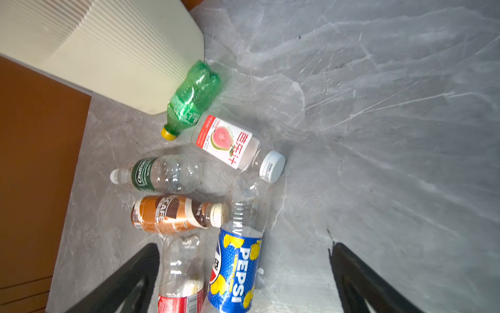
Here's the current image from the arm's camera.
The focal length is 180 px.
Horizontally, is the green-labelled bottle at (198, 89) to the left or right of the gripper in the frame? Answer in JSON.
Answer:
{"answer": "left"}
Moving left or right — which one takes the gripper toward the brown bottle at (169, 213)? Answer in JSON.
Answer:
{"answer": "left"}
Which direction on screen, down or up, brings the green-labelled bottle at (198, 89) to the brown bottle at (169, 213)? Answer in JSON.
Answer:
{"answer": "down"}
